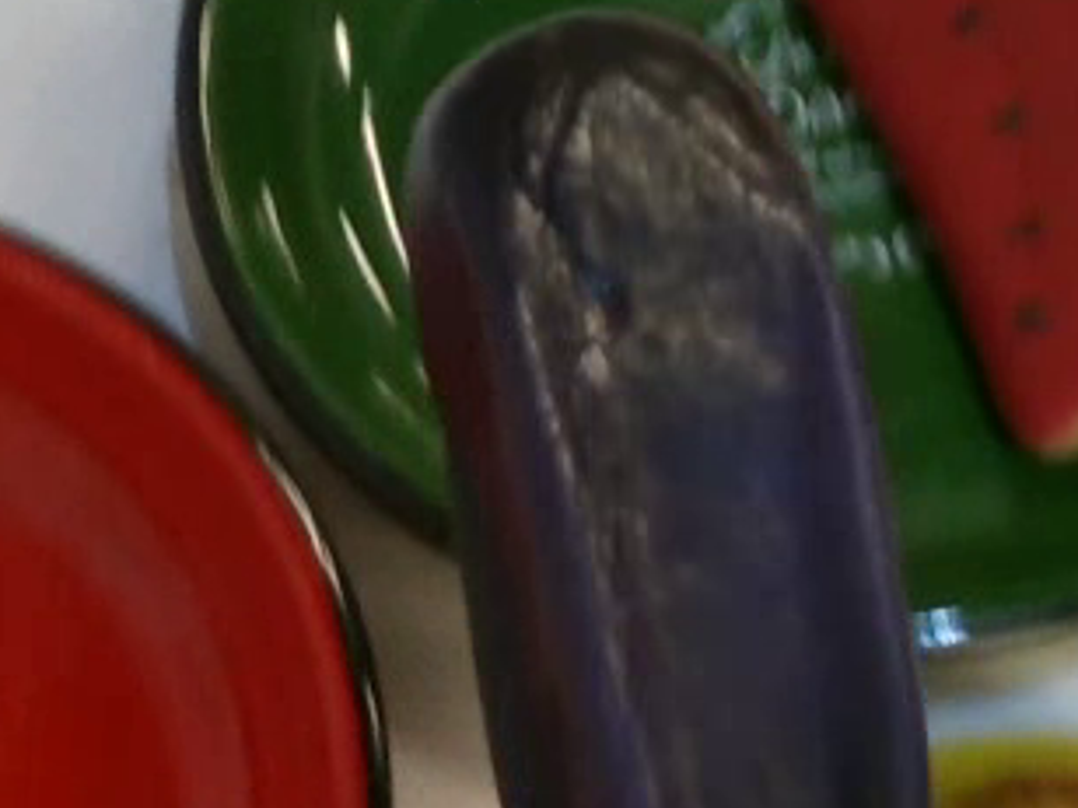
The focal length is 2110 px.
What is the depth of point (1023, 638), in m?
0.326
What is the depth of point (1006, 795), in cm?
25.7
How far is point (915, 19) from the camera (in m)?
0.368
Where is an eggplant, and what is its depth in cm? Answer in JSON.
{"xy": [673, 529], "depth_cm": 16.5}
